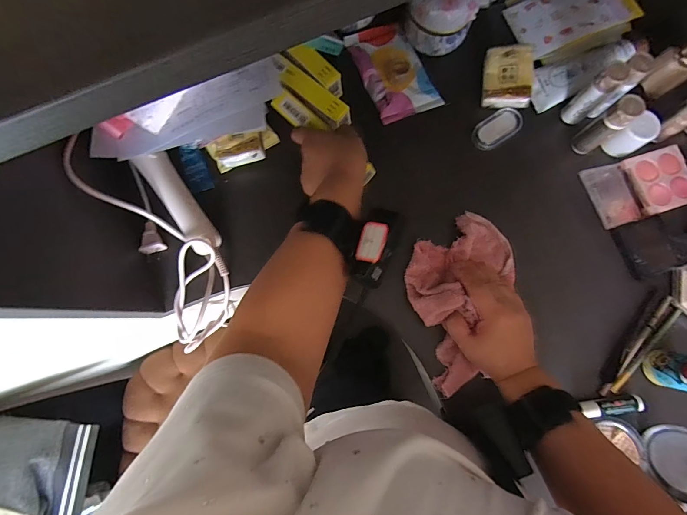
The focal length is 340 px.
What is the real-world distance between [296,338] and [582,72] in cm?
48.5

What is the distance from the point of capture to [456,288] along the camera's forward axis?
0.390 m

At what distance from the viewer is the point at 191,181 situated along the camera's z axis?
0.457m

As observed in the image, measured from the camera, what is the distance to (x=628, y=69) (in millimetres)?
380

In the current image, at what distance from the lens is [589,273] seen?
436 millimetres

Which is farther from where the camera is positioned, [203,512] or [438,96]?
[438,96]

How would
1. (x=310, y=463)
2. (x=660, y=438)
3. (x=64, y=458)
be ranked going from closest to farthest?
(x=310, y=463)
(x=660, y=438)
(x=64, y=458)

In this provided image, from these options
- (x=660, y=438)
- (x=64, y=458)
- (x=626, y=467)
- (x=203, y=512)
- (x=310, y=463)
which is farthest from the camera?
(x=64, y=458)

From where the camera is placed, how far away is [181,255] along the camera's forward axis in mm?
412

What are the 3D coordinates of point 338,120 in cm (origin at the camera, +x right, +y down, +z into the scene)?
(-0.7, -17.1, 42.9)

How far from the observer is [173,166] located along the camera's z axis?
1.438 ft

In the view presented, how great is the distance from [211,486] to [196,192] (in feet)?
1.299

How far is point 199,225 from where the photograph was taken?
1.382 feet

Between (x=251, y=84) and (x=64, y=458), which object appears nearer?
(x=251, y=84)

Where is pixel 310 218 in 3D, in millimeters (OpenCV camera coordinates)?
(-31, -36, 321)

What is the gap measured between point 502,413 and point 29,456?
1.980 ft

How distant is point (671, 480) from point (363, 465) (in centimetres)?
41.2

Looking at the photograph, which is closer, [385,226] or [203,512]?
[203,512]

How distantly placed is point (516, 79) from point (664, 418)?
47.5cm

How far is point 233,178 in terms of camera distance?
45.6 centimetres

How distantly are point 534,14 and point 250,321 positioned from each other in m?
0.552

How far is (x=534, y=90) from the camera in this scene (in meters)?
0.457

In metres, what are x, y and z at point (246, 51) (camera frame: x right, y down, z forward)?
(-0.041, -0.087, 0.145)
